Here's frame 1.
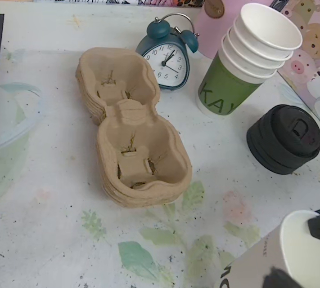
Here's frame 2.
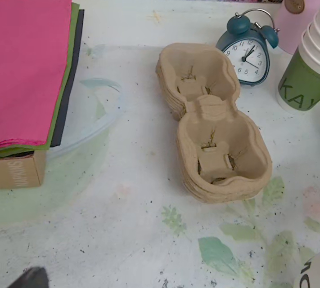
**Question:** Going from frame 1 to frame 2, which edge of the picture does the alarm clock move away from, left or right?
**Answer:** Left

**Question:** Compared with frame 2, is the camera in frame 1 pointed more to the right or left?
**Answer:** Right

